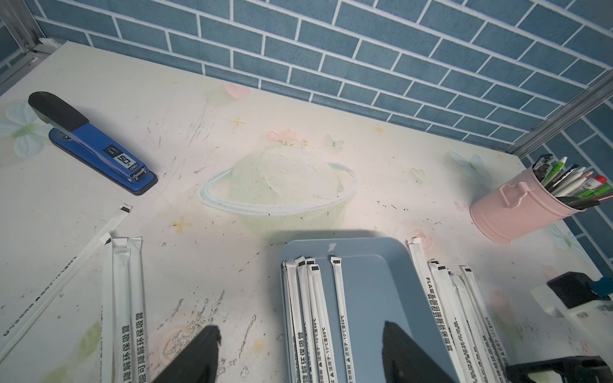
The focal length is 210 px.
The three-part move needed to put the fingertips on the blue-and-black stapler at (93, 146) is 9.9 inches left, 1.2 inches up and 7.9 inches forward.
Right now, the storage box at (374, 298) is 9.2 inches from the gripper tips.
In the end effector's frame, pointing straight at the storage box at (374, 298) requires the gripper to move down.
